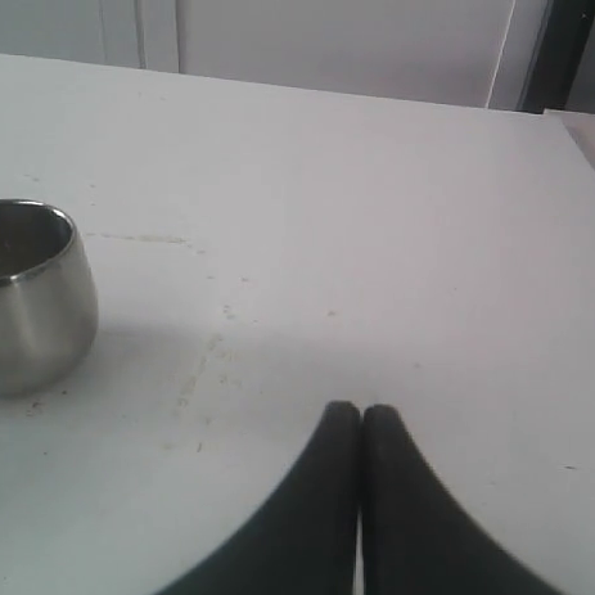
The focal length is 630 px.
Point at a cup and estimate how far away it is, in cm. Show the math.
Pixel: (17, 297)
Edges: (25, 201), (25, 393)
Size in the image = 393 − 201 = 192 px
Actual size ≈ 9.6 cm
Depth = focal length × actual size ÷ size in the image = 630 × 9.6 ÷ 192 = 31.5 cm
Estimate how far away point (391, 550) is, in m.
0.074
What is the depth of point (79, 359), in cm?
33.0
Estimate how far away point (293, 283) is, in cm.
44.0
